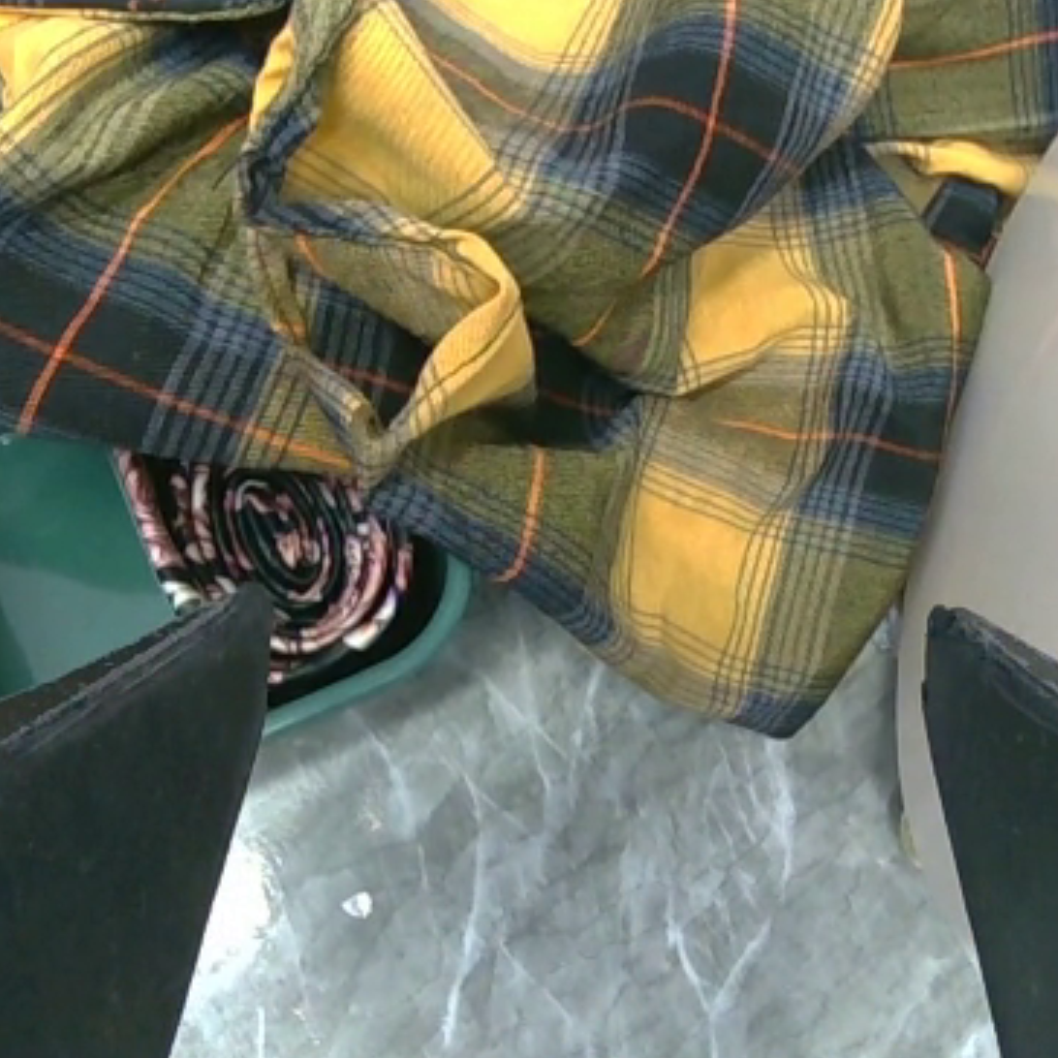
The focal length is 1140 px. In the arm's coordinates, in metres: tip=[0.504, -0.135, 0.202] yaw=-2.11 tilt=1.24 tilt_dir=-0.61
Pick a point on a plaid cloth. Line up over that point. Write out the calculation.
Plaid cloth: at (498, 181)
Spot straight below the gripper: (499, 775)
Error right in the picture ≈ -0.014 m
Error up in the picture ≈ 0.106 m
Picture right, in the arm's axes = (cos(yaw), sin(yaw)) = (cos(-2.11), sin(-2.11)) = (-0.513, -0.858)
Picture up, in the arm's axes = (-sin(yaw), cos(yaw)) = (0.858, -0.513)
Move = error right × picture right + error up × picture up = -0.014 × (-0.513, -0.858) + 0.106 × (0.858, -0.513) = (0.098, -0.042) m
Target = tip + move = (0.504, -0.135) + (0.098, -0.042) = (0.602, -0.177) m
Length of the move = √(0.098² + (-0.042)²) = 0.107 m
Lined up before the move (within 0.02 m)? 0.107 ≥ 0.02, so no
